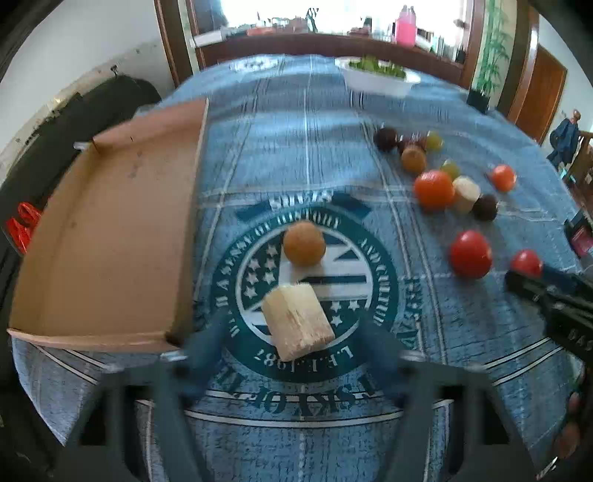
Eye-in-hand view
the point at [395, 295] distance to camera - 13.1 cm.
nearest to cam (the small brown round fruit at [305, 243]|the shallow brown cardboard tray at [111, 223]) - The small brown round fruit.
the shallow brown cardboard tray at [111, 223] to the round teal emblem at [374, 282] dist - 23.2 cm.
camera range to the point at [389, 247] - 15.0 cm.
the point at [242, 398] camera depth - 9.9 cm.
